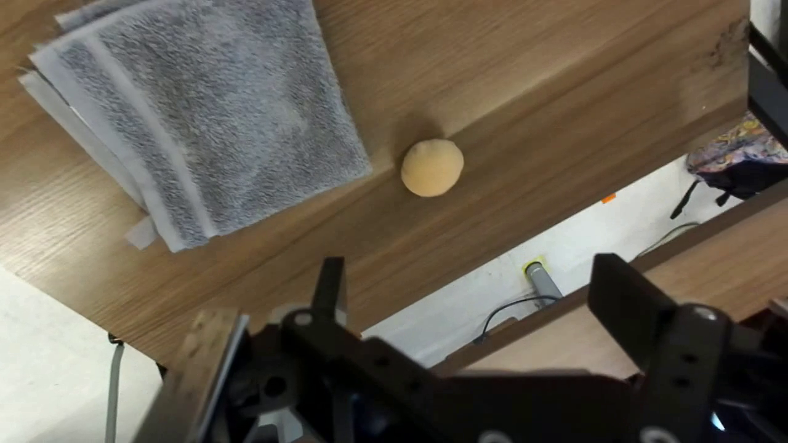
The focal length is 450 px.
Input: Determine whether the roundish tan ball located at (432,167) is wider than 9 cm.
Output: No
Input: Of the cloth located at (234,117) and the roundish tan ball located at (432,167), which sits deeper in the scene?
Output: roundish tan ball
